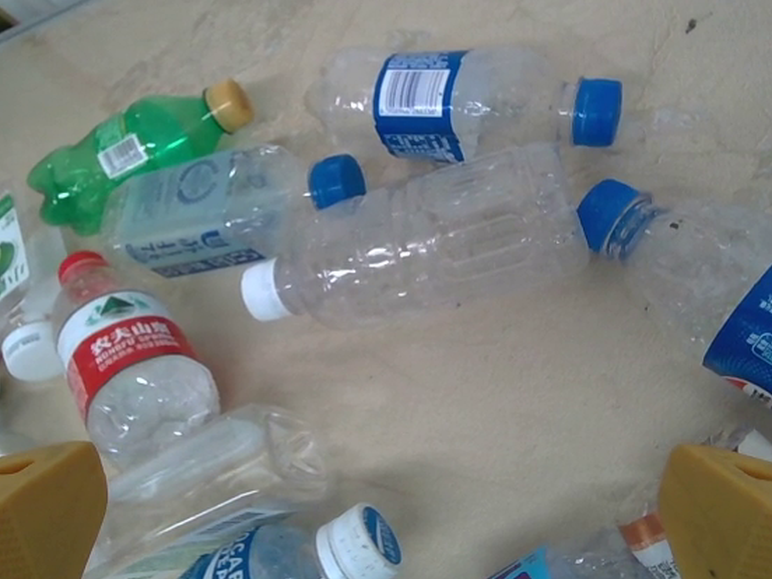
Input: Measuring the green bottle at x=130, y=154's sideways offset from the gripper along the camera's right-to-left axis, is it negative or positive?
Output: positive
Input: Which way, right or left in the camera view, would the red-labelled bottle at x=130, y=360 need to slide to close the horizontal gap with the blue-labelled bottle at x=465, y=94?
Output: right
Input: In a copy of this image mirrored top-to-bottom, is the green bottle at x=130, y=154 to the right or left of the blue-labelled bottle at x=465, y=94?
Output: left
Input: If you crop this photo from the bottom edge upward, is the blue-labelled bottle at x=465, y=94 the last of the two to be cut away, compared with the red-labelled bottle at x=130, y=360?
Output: yes
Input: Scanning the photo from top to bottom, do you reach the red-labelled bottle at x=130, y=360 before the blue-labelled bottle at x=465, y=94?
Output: no
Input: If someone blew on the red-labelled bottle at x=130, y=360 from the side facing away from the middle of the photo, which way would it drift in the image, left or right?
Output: right
